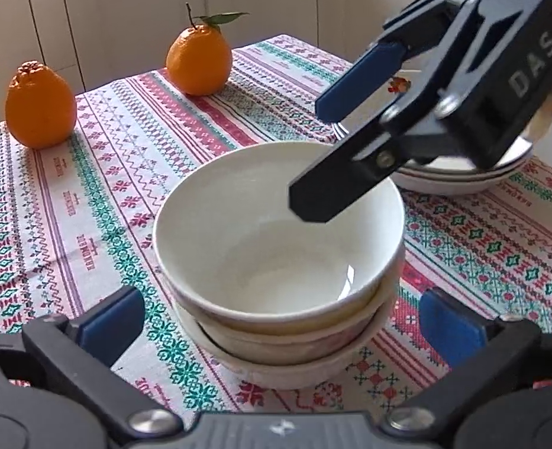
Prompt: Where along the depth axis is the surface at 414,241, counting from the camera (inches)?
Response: Close to 11.9 in.

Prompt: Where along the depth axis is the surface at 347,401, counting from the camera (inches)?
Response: Close to 8.5 in.

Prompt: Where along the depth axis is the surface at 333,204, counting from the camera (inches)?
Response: Close to 5.8 in.

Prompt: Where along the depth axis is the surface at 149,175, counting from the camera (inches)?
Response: Close to 15.1 in.

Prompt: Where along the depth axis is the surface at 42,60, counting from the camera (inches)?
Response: Close to 37.4 in.

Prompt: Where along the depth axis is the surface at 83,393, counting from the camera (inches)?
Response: Close to 2.8 in.

